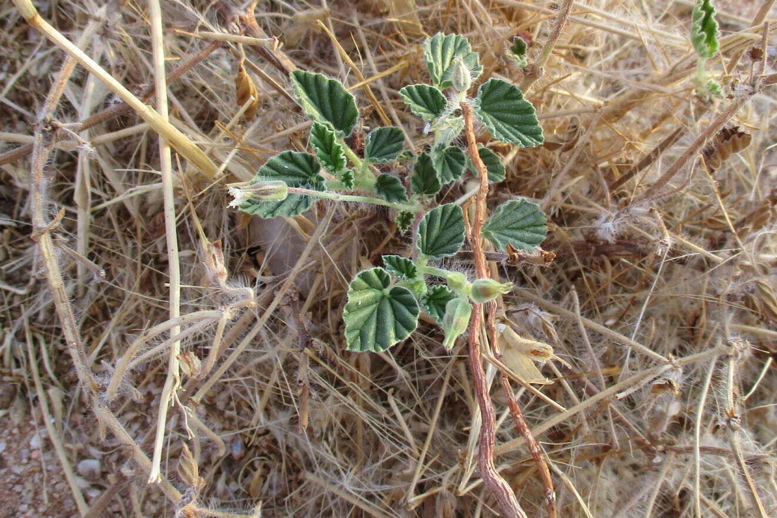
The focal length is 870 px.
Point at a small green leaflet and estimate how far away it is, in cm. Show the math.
Pixel: (378, 312)
Opposite edges: (368, 350), (387, 272)
Span in pixels = sqrt((387 - 368)^2 + (350 - 272)^2) = 80 px
Real span: about 1.8 cm
Depth = focal length * real span / span in pixels = 870 * 1.8 / 80 = 19.6 cm
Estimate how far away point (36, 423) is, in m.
0.255
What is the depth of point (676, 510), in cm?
26.0
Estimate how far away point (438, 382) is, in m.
0.256
